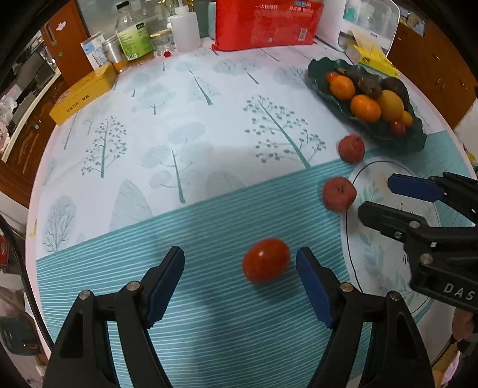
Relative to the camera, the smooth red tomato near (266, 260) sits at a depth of 11.5 centimetres.
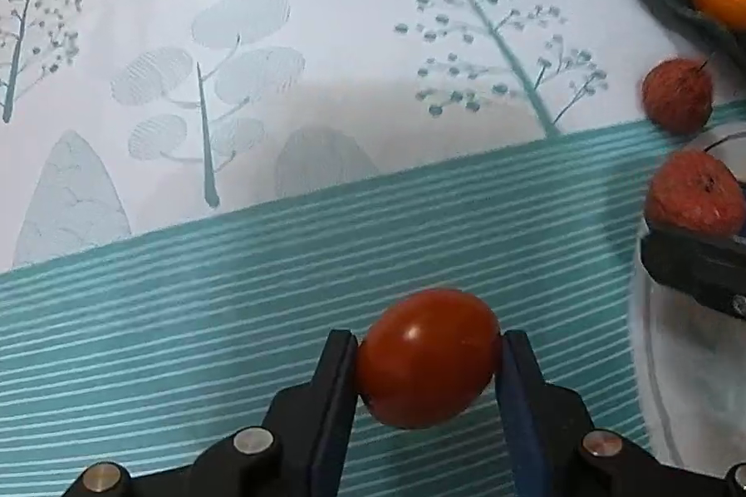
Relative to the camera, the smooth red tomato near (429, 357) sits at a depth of 10.1 centimetres.
